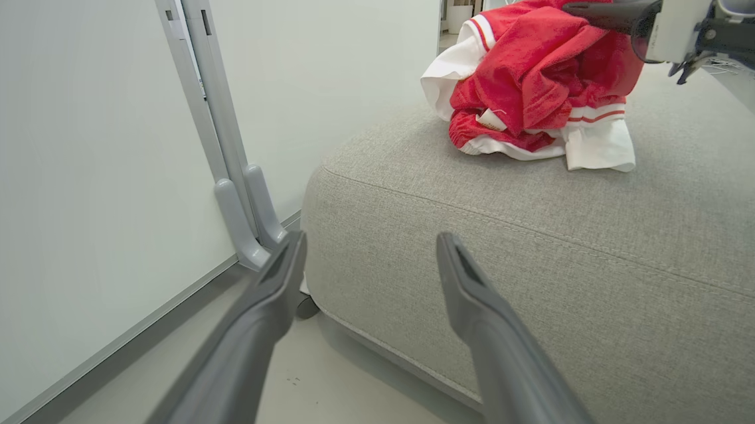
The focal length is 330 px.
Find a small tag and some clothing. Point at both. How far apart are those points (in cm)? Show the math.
Small tag: at (487, 119), depth ≈ 29.9 cm
Clothing: at (534, 83), depth ≈ 25.9 cm
Difference in the image plane ≈ 2.8 cm
Depth difference = 29.9 − 25.9 = 4.0 cm
Straight-line distance = √(difference in the image plane² + depth difference²) = √(2.8² + 4.0²) = 4.9 cm
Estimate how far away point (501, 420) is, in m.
0.061
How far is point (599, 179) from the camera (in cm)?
28.6
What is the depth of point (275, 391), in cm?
49.7
